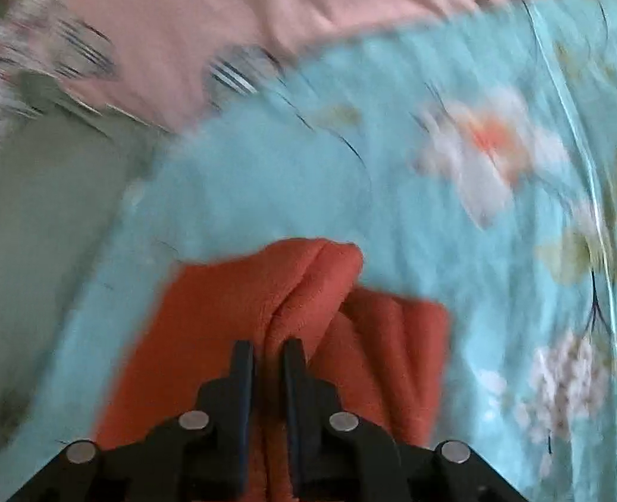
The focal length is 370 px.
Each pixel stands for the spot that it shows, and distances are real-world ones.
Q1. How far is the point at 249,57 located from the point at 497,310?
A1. The segment joining the point at 249,57 and the point at 497,310 has a length of 0.40m.

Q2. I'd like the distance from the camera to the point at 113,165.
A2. The distance from the camera to the point at 113,165 is 0.54m.

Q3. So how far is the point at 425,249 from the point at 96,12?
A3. Between the point at 425,249 and the point at 96,12, the distance is 0.53m.

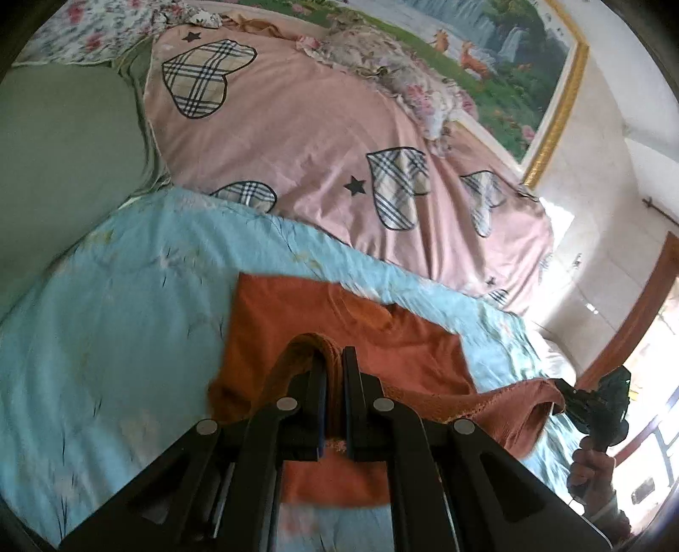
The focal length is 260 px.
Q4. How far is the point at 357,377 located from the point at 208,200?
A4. The segment joining the point at 357,377 and the point at 208,200 has a length of 0.54m.

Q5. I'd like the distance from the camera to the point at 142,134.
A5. The distance from the camera to the point at 142,134 is 0.35m.

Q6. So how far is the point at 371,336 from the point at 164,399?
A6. Between the point at 371,336 and the point at 164,399, the distance is 0.36m.

